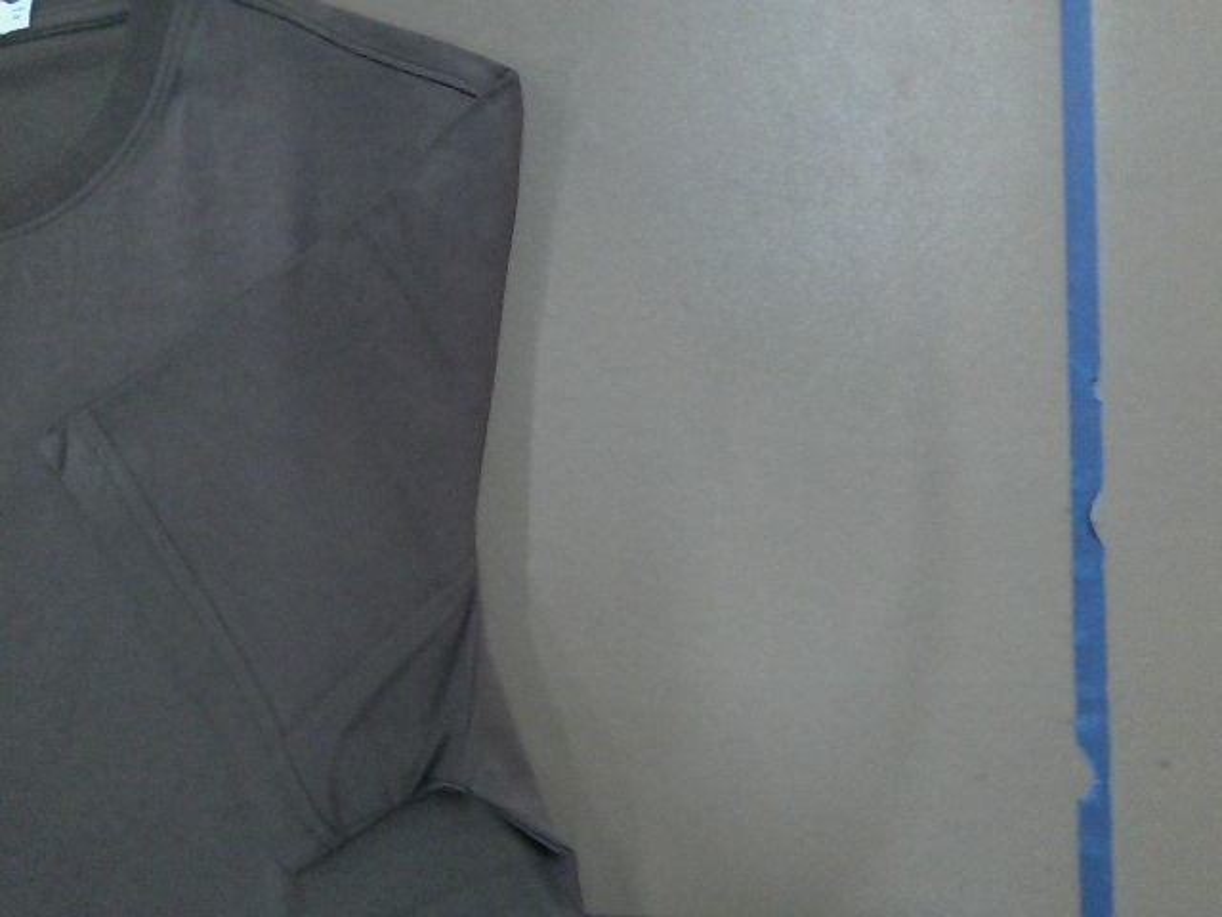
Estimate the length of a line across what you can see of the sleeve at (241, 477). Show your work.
Physical size ≈ 14.8 cm
Endpoints: (67, 487), (479, 464)
Size in pixels = √((479 − 67)² + (487 − 464)²) = 413 px
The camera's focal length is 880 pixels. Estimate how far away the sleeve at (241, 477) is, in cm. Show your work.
Distance = focal length × physical size / size in pixels = 880 × 14.8 / 413 = 31.5 cm
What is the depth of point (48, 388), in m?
0.32
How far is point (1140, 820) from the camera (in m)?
0.27
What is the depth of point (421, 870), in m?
0.29
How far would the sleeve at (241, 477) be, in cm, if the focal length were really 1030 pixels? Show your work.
Distance = focal length × physical size / size in pixels = 1030 × 14.8 / 413 = 36.9 cm
